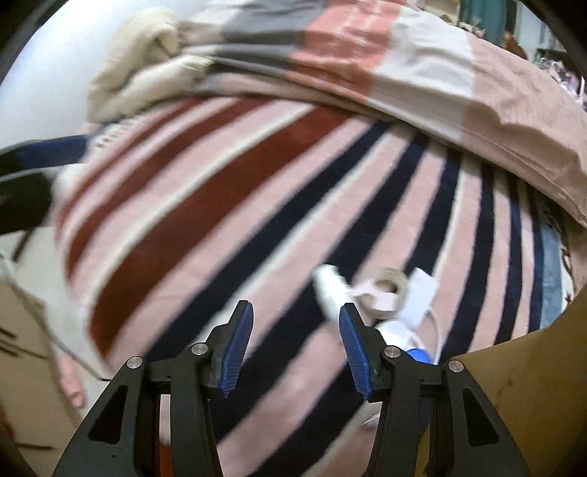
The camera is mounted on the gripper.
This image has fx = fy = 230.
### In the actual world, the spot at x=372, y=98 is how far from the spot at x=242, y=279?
Roughly 33.5cm.

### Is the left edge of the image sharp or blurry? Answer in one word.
Blurry

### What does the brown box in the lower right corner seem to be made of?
Cardboard

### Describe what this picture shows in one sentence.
Two black gripper fingers reach toward a few small objects, mostly white, lying on a striped fabric cover, with part of a brown box at the lower right.

